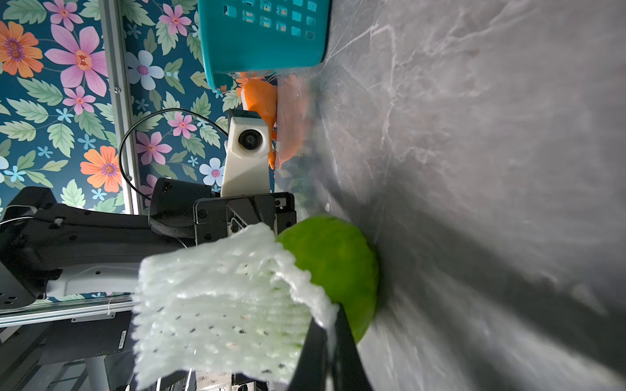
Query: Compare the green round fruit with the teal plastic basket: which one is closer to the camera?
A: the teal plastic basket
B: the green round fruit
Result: B
